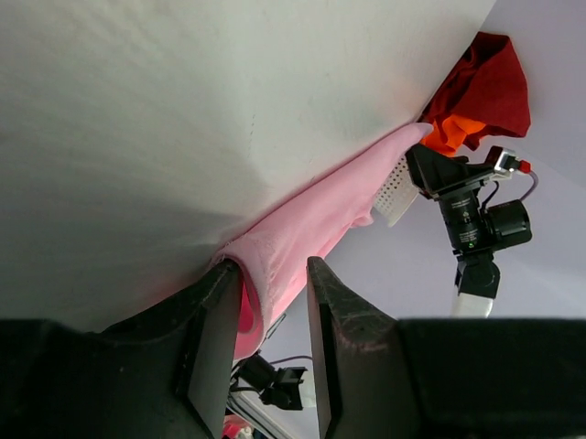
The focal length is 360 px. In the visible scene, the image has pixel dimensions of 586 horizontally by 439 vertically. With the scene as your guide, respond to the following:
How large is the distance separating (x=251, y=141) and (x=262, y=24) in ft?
0.113

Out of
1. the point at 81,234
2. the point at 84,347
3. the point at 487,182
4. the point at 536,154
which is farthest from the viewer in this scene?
the point at 536,154

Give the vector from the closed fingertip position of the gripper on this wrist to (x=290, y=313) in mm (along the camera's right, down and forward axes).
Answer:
(19, 251, 917)

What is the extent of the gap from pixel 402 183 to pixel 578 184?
1.579 ft

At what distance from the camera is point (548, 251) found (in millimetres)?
904

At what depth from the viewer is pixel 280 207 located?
7.10 inches

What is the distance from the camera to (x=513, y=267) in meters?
0.926

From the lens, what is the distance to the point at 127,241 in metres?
0.078

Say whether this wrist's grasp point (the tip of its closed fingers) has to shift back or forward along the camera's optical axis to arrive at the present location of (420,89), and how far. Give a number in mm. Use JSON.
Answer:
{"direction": "forward", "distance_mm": 244}

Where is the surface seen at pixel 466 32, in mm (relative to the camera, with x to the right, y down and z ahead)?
(218, -230, 429)

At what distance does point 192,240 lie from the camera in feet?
0.355

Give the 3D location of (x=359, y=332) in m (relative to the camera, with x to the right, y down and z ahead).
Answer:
(0.015, 0.022, 0.071)

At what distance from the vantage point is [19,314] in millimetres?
63

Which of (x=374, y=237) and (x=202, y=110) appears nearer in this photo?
(x=202, y=110)

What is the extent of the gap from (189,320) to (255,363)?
2.464 feet

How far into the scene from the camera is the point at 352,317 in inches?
3.26

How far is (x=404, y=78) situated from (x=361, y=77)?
11.7cm

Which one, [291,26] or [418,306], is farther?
[418,306]

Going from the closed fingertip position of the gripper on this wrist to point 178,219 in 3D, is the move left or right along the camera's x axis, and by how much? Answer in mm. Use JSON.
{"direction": "left", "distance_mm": 22}

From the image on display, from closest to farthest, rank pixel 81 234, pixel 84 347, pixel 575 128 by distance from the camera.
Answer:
pixel 84 347 → pixel 81 234 → pixel 575 128

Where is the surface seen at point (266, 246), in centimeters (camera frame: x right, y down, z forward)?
(-0.9, 1.1, 16.3)

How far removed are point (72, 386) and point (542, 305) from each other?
1120mm

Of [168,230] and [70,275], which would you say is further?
[168,230]

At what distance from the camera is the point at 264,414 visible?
997 mm

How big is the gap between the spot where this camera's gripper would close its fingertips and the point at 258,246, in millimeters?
12

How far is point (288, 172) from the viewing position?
0.497 ft

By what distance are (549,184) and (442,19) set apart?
0.873 metres
